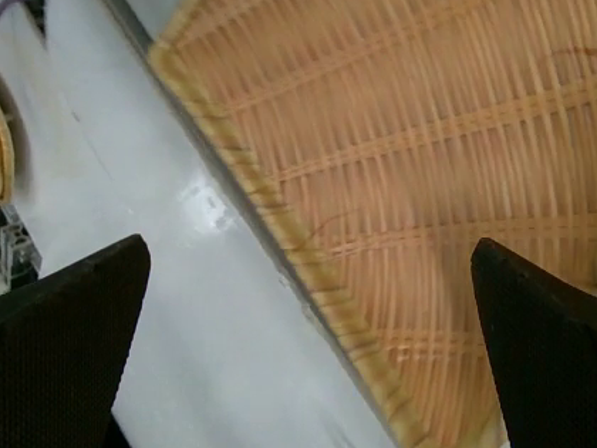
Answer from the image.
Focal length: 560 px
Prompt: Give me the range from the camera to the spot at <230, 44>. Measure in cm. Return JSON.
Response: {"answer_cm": 25.0}

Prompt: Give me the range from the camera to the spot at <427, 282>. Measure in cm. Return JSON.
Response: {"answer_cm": 21.8}

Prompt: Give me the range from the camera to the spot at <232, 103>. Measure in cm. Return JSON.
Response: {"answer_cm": 26.2}

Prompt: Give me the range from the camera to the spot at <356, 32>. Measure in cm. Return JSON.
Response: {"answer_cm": 21.5}

